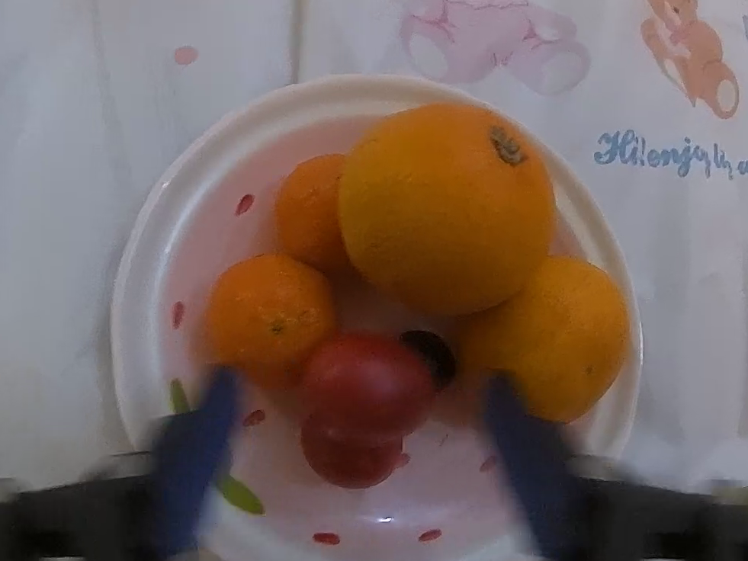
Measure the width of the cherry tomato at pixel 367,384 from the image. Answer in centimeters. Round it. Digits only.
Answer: 4
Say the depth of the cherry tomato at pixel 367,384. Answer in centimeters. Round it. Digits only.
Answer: 12
